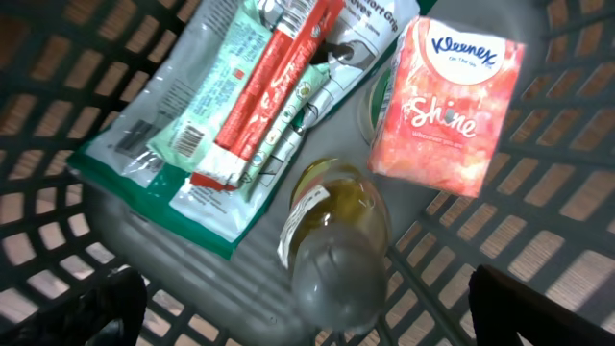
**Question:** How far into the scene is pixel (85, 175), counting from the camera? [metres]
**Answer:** 0.213 metres

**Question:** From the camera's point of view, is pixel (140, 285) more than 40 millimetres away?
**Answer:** yes

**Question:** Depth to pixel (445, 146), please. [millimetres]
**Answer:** 143 millimetres

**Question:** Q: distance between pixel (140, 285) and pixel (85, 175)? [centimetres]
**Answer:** 16.7 centimetres

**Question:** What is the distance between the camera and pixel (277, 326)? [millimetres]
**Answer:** 274 millimetres

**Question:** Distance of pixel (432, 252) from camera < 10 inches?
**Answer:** yes

